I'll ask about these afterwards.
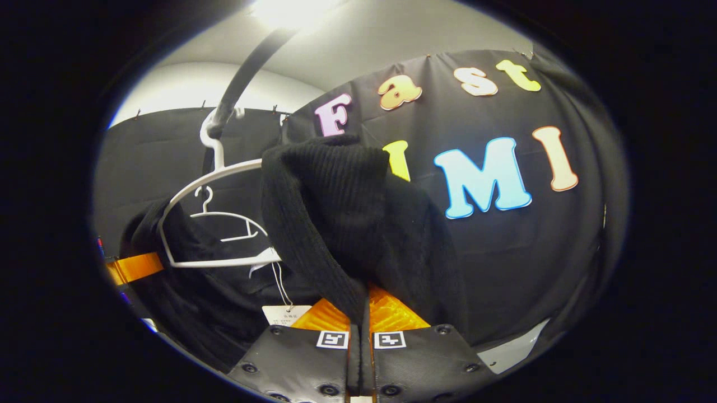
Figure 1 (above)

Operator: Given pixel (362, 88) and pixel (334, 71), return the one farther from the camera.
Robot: pixel (334, 71)
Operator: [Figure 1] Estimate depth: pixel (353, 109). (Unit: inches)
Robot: 34.4
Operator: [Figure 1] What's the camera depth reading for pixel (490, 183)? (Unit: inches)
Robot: 19.9
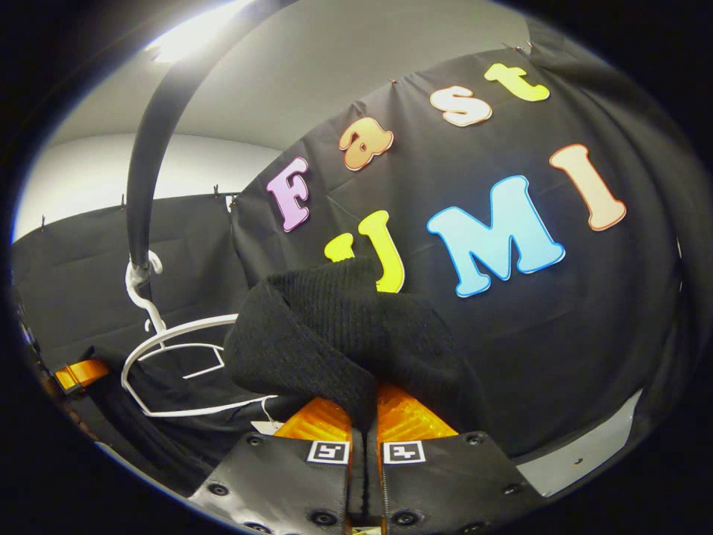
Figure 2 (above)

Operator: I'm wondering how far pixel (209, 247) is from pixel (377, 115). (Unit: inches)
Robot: 42.8
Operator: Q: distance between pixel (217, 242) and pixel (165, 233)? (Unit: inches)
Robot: 12.6
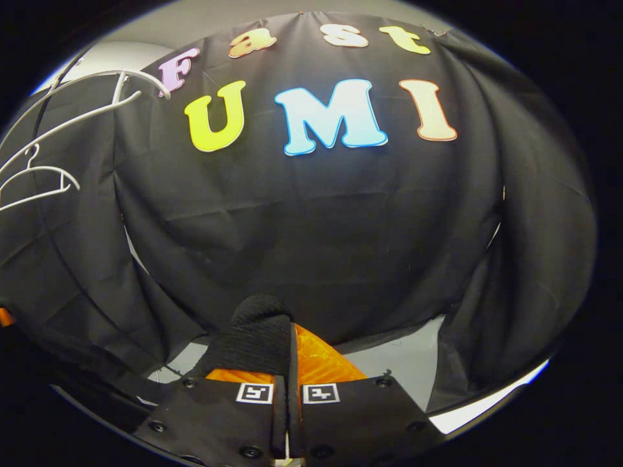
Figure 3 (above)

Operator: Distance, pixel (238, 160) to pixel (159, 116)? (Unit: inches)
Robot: 20.1
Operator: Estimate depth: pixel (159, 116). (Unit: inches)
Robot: 22.7
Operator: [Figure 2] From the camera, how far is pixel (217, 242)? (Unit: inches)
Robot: 44.3
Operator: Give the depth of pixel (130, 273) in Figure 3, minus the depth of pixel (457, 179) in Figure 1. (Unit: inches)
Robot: 6.2
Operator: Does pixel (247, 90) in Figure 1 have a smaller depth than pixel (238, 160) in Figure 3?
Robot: No
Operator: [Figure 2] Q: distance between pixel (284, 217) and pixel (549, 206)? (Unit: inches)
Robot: 40.3
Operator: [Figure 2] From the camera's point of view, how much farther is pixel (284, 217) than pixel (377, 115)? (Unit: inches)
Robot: 10.1
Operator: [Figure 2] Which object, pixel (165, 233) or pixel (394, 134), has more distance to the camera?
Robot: pixel (165, 233)
